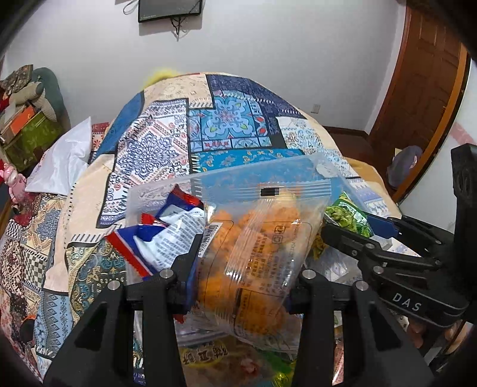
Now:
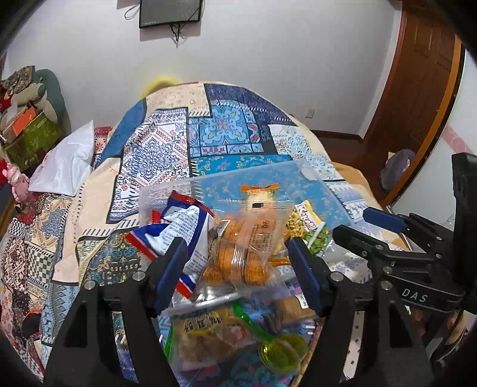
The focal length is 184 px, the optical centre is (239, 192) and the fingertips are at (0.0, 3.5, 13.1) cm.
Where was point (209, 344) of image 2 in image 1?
[214, 377]
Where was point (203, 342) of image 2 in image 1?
[207, 374]
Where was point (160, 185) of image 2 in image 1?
[156, 184]
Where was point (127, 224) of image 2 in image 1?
[118, 229]
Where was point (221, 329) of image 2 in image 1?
[228, 362]
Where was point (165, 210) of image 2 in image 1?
[160, 212]
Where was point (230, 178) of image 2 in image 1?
[235, 174]
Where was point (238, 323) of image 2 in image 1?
[248, 354]
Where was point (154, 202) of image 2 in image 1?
[148, 203]
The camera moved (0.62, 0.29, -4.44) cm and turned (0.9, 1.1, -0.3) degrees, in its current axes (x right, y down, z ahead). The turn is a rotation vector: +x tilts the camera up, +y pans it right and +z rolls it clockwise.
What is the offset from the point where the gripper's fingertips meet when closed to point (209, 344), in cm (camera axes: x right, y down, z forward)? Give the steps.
In image 1: (214, 377)
Lens distortion: too large to triangulate
Estimated depth ≈ 12.6 cm
Right of the camera ≈ -2.8 cm
Down from the camera ≈ 14.4 cm
Offset = (right, down, depth) - fingertips = (-2.8, 14.4, 12.6) - (0.0, 3.5, 13.1) = (-2.8, 10.9, -0.5) cm
Is that point where the fingertips would close? no
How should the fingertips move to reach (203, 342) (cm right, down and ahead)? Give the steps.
In image 1: (207, 374)
Lens distortion: too large to triangulate
Estimated depth ≈ 12.7 cm
Right of the camera ≈ -3.4 cm
Down from the camera ≈ 14.1 cm
Offset = (right, down, depth) - fingertips = (-3.4, 14.1, 12.7) - (0.0, 3.5, 13.1) = (-3.4, 10.6, -0.4) cm
Is that point where the fingertips would close? no
